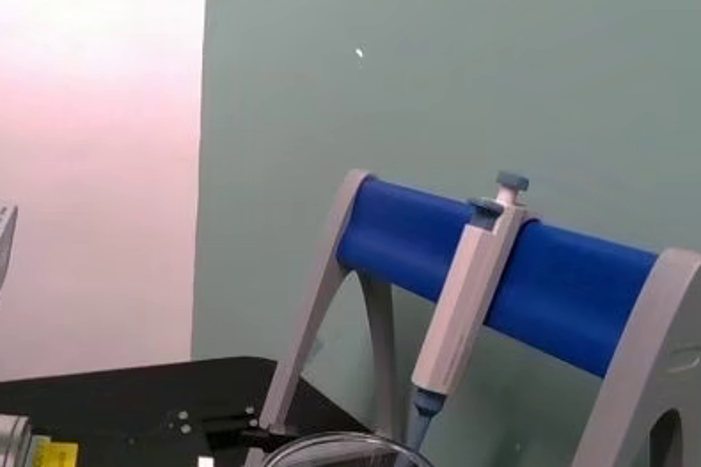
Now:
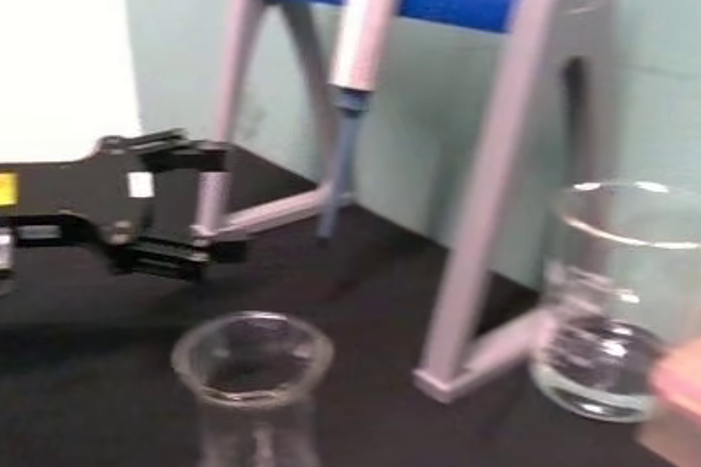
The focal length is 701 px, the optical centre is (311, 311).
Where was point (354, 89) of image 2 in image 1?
[433, 392]
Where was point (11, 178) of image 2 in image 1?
[74, 449]
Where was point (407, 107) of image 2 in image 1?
[471, 380]
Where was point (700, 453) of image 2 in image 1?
out of view
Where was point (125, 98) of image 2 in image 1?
[184, 296]
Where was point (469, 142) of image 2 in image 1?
[534, 432]
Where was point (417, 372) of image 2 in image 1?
out of view
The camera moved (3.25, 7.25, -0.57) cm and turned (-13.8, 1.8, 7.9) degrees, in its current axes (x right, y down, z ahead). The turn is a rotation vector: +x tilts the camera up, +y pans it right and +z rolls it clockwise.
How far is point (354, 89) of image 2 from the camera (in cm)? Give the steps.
Match in image 1: (433, 392)
Lens distortion: small
Corrected for the turn = (433, 392) rotated by (13.8, -1.8, -7.9) degrees = (409, 207)
Shift in y = 207 - 89 = 118 px
Pixels from centre = 207 - 311 = -104 px
Depth = (focal length * move down - pixels from centre * move ahead) / shift = (701 * 7.25 - (-104) * (-0.57)) / 118 = (5082.25 - 59.28) / 118 = 5022.97 / 118 = 42.6 cm
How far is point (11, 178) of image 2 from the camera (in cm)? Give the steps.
Match in image 1: (74, 449)
Lens distortion: small
Corrected for the turn = (74, 449) rotated by (13.8, -1.8, -7.9) degrees = (65, 312)
Shift in y = 312 - 178 = 134 px
Pixels from centre = 312 - 311 = 1 px
Depth = (focal length * move down - pixels from centre * move ahead) / shift = (701 * 7.25 - 1 * (-0.57)) / 134 = (5082.25 - (-0.57)) / 134 = 5082.82 / 134 = 37.9 cm
